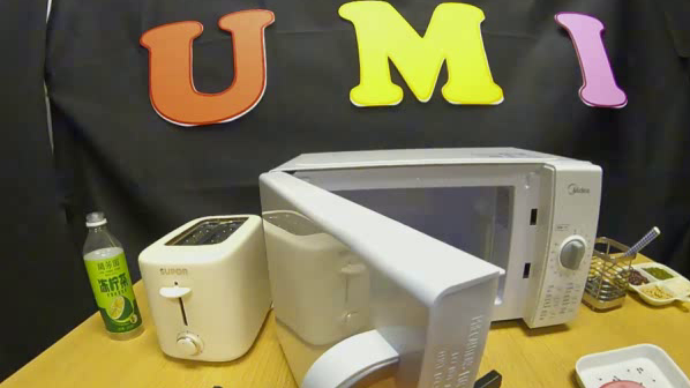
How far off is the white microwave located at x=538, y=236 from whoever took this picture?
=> approx. 0.395m
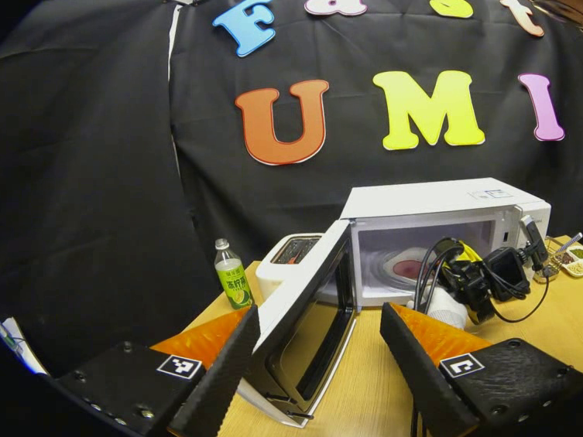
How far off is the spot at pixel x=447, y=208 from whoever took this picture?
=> approx. 0.339m
